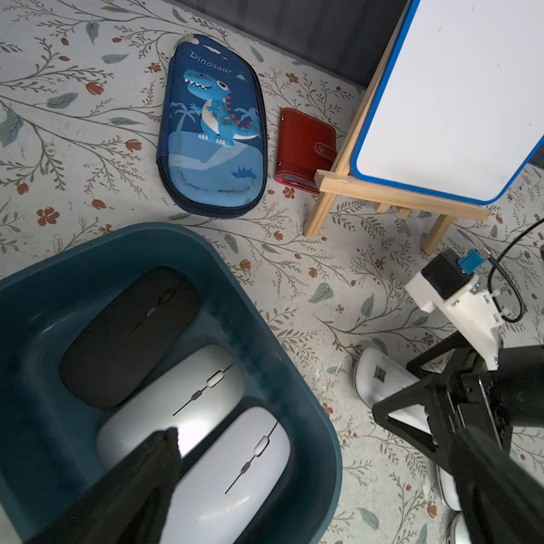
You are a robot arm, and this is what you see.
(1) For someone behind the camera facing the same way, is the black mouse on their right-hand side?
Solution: no
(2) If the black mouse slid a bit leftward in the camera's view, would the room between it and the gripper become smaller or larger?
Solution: larger
